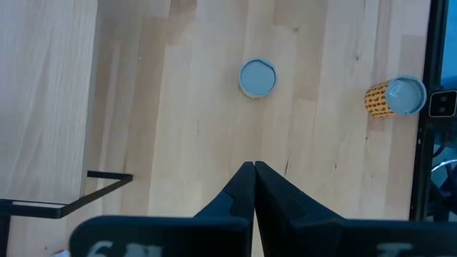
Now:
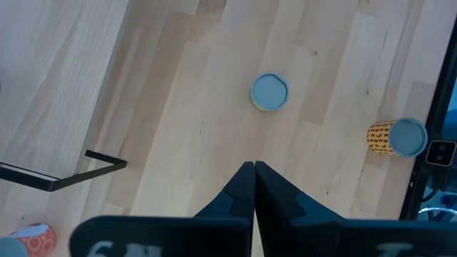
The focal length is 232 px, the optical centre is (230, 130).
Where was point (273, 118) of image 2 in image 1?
[266, 104]
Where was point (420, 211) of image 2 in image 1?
[434, 168]
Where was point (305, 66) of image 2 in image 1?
[289, 45]
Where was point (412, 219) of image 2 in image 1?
[426, 176]
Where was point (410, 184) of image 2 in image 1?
[418, 141]
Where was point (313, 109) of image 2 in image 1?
[305, 86]
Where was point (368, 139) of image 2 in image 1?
[366, 105]
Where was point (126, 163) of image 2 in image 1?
[131, 176]
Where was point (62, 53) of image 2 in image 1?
[43, 82]
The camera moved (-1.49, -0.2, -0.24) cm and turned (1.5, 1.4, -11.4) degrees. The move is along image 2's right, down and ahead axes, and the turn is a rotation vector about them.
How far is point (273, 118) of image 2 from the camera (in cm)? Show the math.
Match in image 1: (266, 104)
Lens distortion: small
With the camera's turn undone = (266, 104) rotated by (-1.5, -1.4, 11.4) degrees = (264, 117)
Parallax in x = 264 - 273 = -9 px, too small to triangulate
Estimated depth ≈ 42.3 cm
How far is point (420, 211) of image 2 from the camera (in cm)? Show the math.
Match in image 1: (434, 168)
Lens distortion: small
With the camera's turn undone = (434, 168) rotated by (-1.5, -1.4, 11.4) degrees = (414, 212)
Parallax in x = 414 - 420 = -6 px, too small to triangulate
Estimated depth ≈ 42.0 cm
